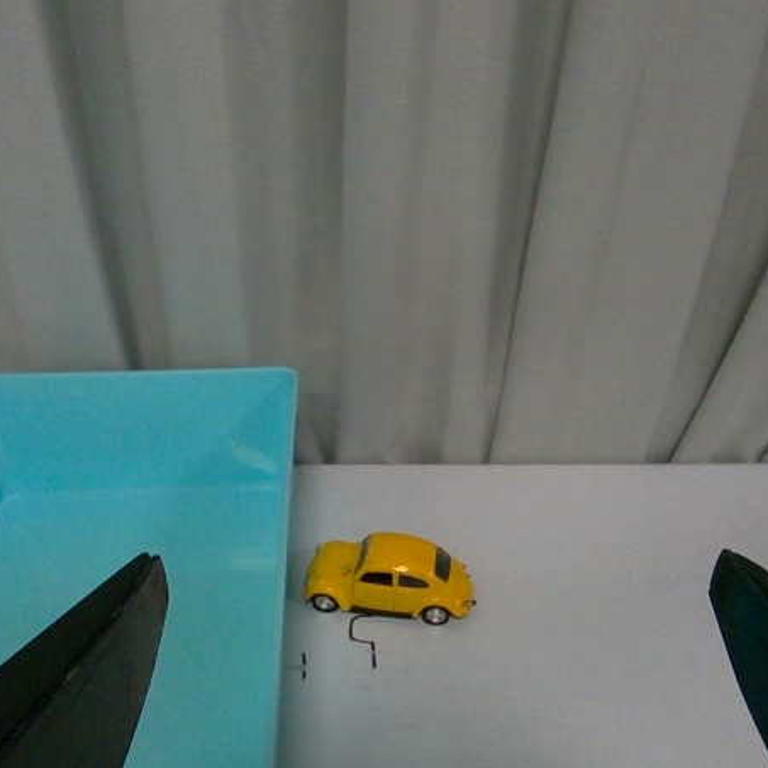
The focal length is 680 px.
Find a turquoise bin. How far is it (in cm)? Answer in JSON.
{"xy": [26, 484], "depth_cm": 51.7}
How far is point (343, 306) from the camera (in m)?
0.473
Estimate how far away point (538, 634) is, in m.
0.419
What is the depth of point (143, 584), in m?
0.091
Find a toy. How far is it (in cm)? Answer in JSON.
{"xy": [389, 575], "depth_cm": 40.7}
